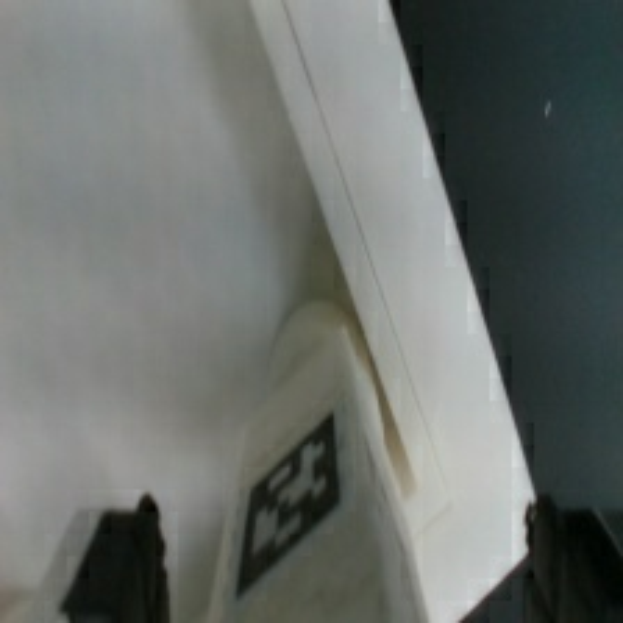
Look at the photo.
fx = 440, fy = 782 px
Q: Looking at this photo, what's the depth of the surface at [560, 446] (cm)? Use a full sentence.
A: The camera sees the surface at [560, 446] at a depth of 15.1 centimetres.
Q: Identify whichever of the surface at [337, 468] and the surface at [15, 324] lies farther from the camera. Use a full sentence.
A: Of the surface at [337, 468] and the surface at [15, 324], the more remote from the camera is the surface at [15, 324].
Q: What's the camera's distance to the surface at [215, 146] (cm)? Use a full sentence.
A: Measured from the camera, the surface at [215, 146] is 13.2 centimetres away.
